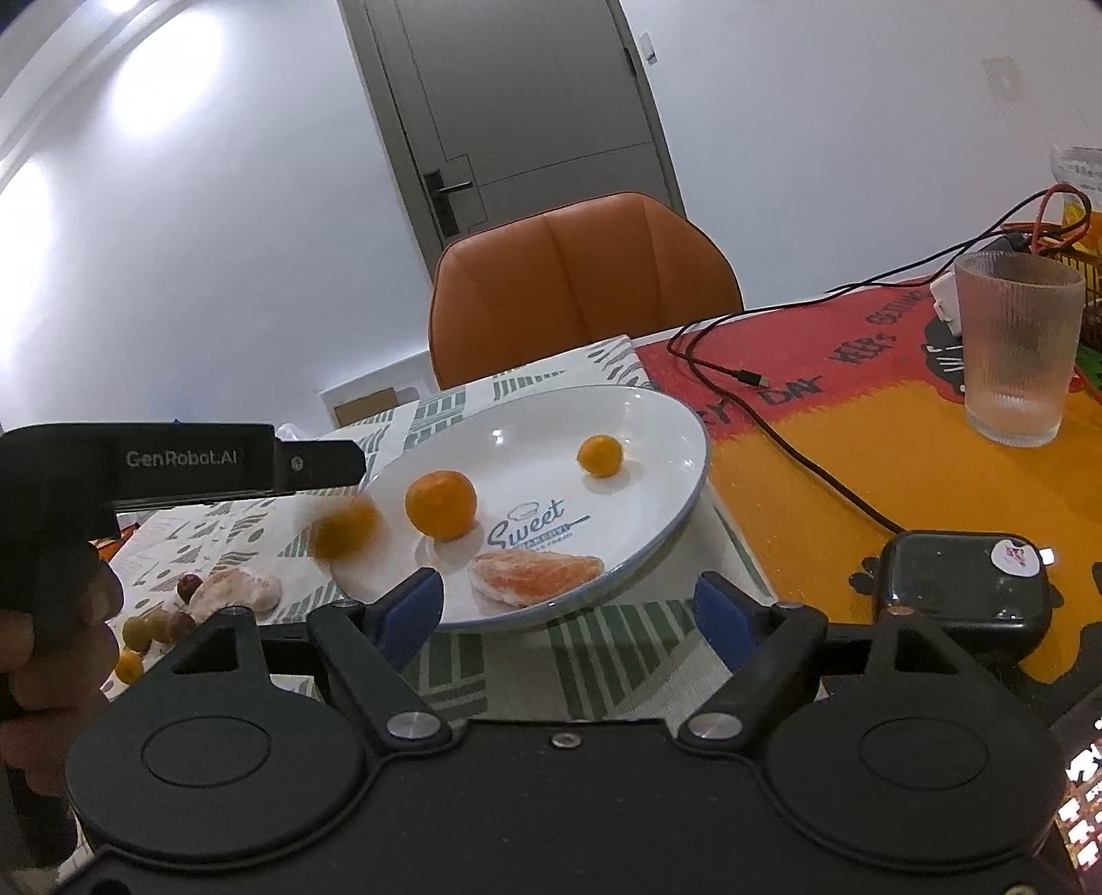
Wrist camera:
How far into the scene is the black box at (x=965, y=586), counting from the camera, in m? 0.140 m
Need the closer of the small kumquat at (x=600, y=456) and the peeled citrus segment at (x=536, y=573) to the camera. The peeled citrus segment
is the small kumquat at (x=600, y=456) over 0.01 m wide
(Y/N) Y
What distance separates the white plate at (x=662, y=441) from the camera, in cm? 28.2 cm
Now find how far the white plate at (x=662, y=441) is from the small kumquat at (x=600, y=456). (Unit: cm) 3.6 cm
